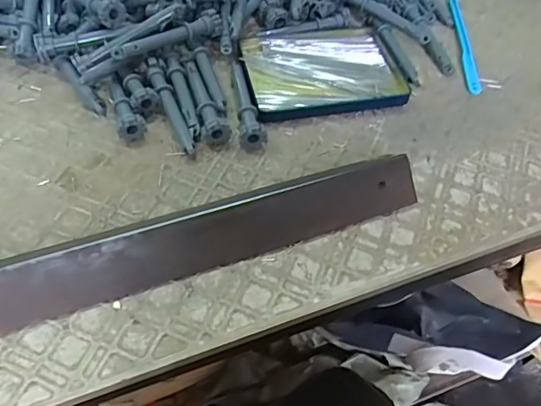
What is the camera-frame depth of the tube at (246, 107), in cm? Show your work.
Edges: (237, 60), (248, 151)
True size parallel to the image plane ≈ 7.1 cm
Size in pixels = √((248 - 237)² + (151 - 60)²) = 92 px
Focal length ≈ 490 px
Depth = focal length · true size / size in pixels = 490 · 7.1 / 92 = 37.8 cm
